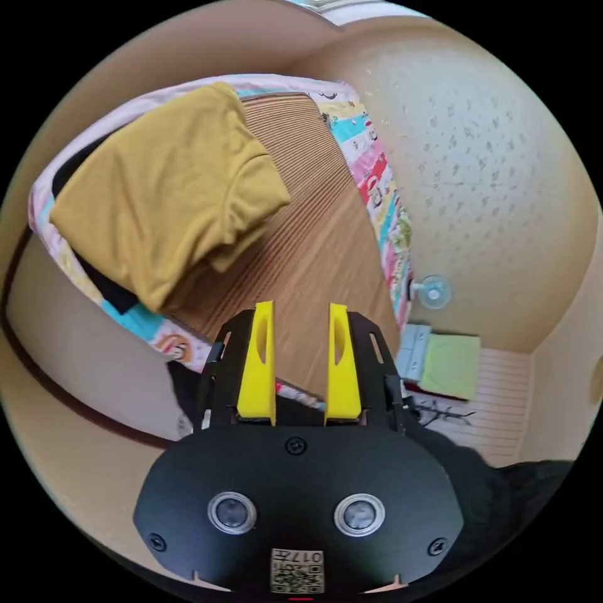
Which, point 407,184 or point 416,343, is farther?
point 416,343

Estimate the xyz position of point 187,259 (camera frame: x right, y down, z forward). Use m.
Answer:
(-0.134, -0.057, 0.173)

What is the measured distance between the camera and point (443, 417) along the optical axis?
5.124 ft

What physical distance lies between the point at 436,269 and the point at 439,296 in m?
0.256

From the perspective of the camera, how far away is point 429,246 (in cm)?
117.5

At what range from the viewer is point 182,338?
286 mm

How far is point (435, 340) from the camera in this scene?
193.6cm

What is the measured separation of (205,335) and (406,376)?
2.245 m

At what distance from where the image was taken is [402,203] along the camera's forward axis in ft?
3.328

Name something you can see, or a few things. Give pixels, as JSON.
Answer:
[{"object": "patterned cartoon sheet", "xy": [377, 181]}, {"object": "wall", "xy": [490, 157]}]

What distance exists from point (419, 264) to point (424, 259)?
0.077 meters

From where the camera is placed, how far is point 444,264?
121.8 cm

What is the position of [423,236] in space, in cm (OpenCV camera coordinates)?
(92.9, -56.4, 113.2)

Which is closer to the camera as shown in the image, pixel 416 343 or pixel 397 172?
pixel 397 172

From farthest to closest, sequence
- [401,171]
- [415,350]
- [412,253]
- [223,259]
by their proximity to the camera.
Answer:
[415,350], [412,253], [401,171], [223,259]

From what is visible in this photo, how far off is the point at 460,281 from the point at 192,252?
1896 millimetres

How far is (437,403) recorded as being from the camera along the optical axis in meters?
1.687

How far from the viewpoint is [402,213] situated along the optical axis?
3.254 ft
